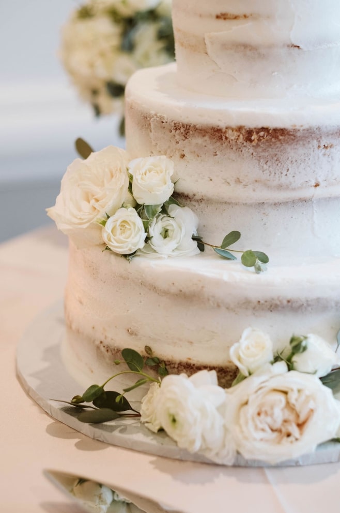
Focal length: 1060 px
Does the flower cluster seen at column 124, row 206 fall at a range of less than 40 cm from the camera?
A. No
B. Yes
A. No
Checking: how far is the eucalyptus sprig seen at column 113, row 398 from my camera right now?
A. 145.6 cm
B. 92.4 cm
B. 92.4 cm
In this picture, how far from the camera is the green eucalyptus leaf seen at column 112, row 401?
A. 175.9 cm
B. 92.3 cm
B. 92.3 cm
Quick sanity check: the spot at pixel column 331, row 217 more than 200 cm out from the camera?
A. Yes
B. No
B. No
Report the point-to-point distance between the flower cluster seen at column 124, row 206 and the white rose seen at column 91, row 194.
A. 1.5 cm
B. 3.0 cm
B. 3.0 cm
